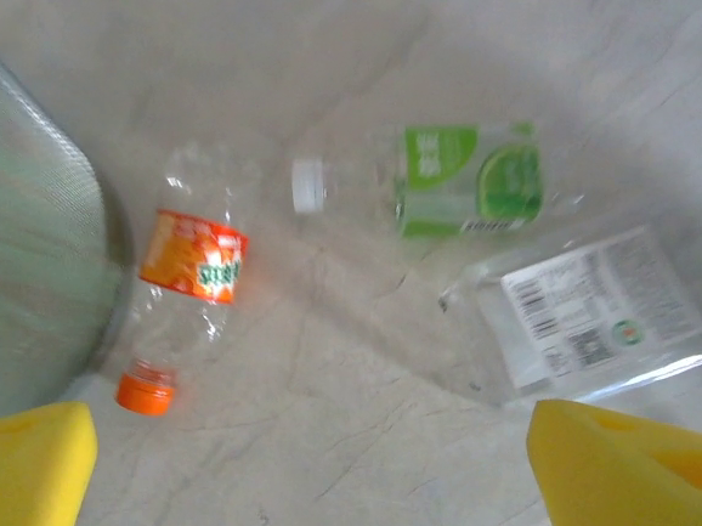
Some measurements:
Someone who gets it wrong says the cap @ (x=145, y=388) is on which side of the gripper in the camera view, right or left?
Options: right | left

right

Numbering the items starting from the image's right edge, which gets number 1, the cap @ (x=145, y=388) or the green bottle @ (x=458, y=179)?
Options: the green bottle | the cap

the green bottle

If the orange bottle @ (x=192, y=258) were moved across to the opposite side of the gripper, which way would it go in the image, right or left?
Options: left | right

right

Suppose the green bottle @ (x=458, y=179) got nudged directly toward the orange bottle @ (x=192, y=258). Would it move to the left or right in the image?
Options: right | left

left

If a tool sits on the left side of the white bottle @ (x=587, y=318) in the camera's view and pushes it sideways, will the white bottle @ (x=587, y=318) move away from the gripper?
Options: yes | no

yes

